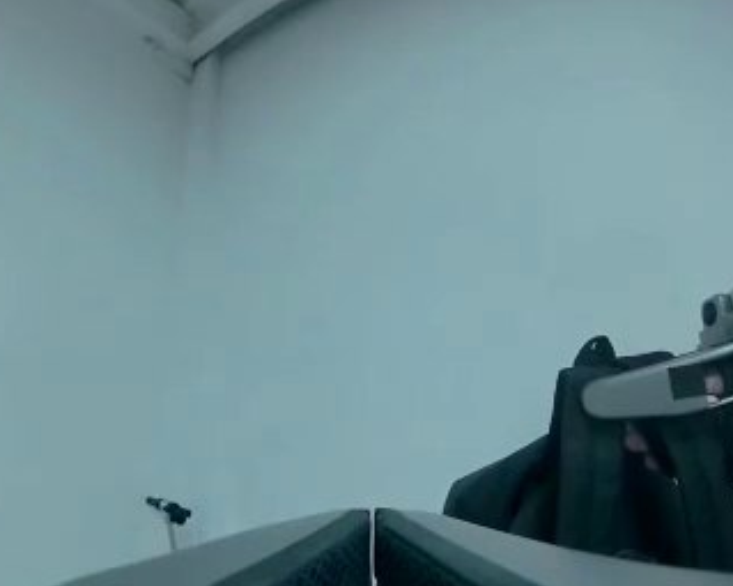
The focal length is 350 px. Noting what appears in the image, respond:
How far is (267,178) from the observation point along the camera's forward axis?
143.8 centimetres

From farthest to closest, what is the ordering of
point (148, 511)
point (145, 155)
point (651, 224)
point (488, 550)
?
point (145, 155) → point (148, 511) → point (651, 224) → point (488, 550)

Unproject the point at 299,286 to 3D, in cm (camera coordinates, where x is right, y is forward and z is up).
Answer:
(-24.2, 126.2, 2.7)

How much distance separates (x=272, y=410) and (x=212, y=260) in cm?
72.7

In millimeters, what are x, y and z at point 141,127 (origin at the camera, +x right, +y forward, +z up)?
(-1073, 1473, 824)

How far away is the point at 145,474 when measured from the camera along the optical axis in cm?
118.3

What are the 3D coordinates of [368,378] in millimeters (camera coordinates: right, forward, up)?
(7, 1080, -270)

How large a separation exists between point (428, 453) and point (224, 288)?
1055 mm

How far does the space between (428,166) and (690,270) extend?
2.753 feet

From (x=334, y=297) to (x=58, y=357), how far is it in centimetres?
104.1

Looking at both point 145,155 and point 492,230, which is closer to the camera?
point 492,230

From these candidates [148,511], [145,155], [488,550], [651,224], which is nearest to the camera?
[488,550]

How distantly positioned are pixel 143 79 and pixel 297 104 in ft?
2.830

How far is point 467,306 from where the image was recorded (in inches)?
38.94

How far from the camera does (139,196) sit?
56.35 inches

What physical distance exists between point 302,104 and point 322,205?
21.05 inches

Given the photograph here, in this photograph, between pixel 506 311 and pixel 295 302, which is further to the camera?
pixel 295 302

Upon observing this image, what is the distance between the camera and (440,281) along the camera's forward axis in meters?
1.039

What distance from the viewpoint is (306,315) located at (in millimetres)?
1223

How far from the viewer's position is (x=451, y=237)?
1049mm

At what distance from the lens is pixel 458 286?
1.012 metres

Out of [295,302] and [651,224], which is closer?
[651,224]

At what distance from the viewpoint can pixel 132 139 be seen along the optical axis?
4.669 feet
